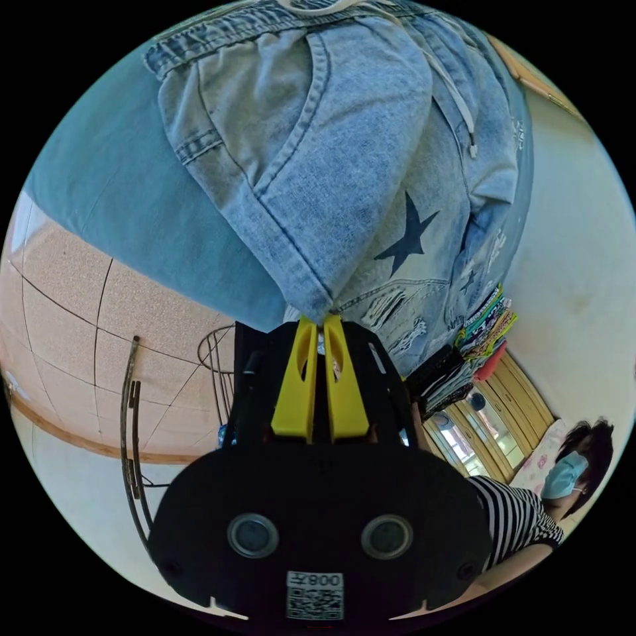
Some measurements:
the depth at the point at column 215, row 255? About 11.9cm from the camera.
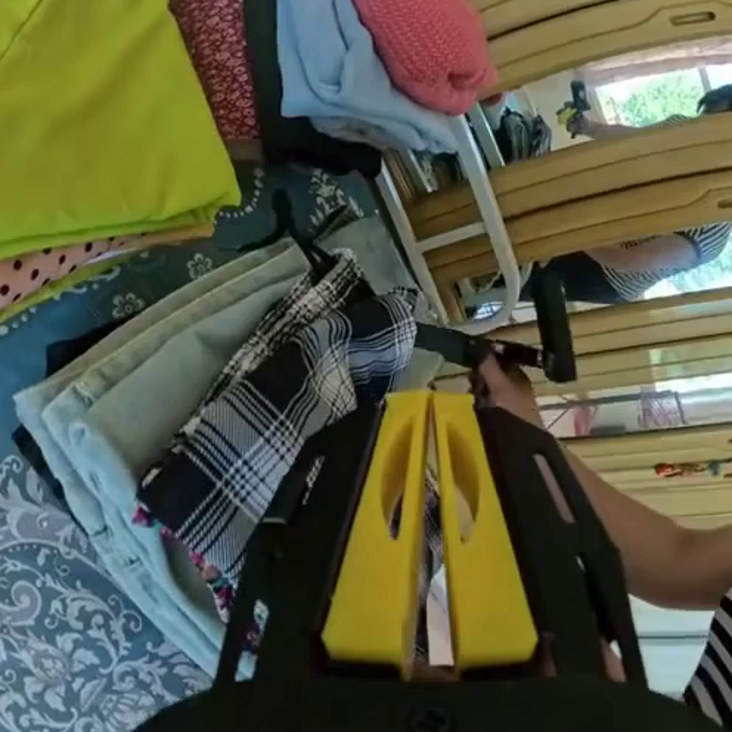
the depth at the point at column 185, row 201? About 34.6cm from the camera.
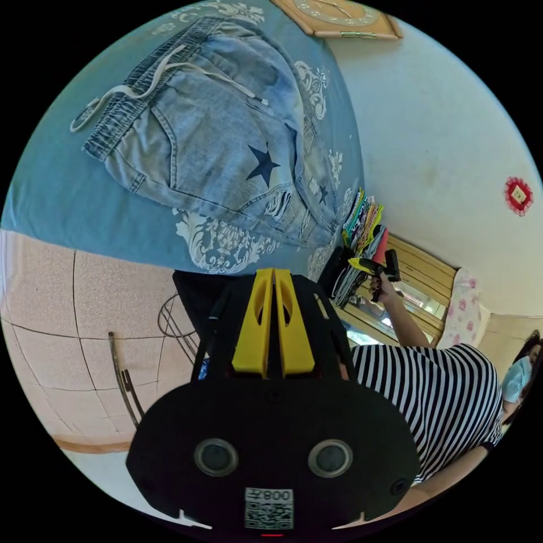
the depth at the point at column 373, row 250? About 108.8cm from the camera.
